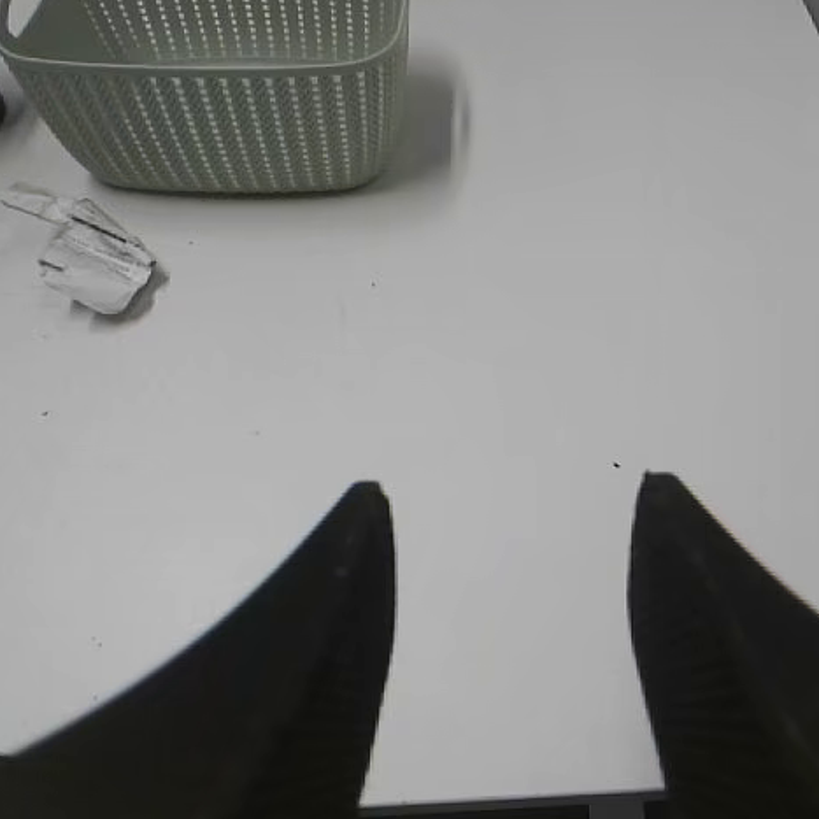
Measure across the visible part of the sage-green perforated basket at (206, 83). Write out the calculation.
Real size ≈ 18.7 cm
Edge pixels: (21, 85), (400, 85)
Apparent size = 400 − 21 = 379 px
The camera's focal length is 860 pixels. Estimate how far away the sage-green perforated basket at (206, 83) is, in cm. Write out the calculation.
Distance from the camera = focal length × real size ÷ apparent size = 860 × 18.7 ÷ 379 = 42.4 cm
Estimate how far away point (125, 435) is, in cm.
39.3
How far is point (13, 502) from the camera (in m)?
0.371
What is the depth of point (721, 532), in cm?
10.2
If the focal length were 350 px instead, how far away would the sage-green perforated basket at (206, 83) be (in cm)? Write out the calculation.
Distance from the camera = focal length × real size ÷ apparent size = 350 × 18.7 ÷ 379 = 17.3 cm
